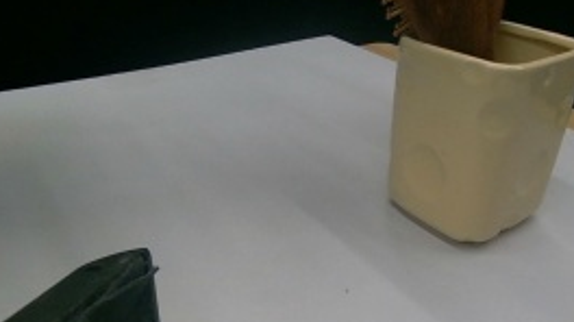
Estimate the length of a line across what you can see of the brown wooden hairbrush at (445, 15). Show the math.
Real span: about 6.2 cm
Endpoints: (388, 15), (501, 15)
Span in pixels = 501 - 388 = 113 px
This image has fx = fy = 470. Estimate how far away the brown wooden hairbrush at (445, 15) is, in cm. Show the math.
Depth = focal length * real span / span in pixels = 470 * 6.2 / 113 = 25.8 cm
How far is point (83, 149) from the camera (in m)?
0.376
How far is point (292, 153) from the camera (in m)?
0.378
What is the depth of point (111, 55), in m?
0.615
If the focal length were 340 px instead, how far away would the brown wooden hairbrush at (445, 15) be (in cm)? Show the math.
Depth = focal length * real span / span in pixels = 340 * 6.2 / 113 = 18.7 cm
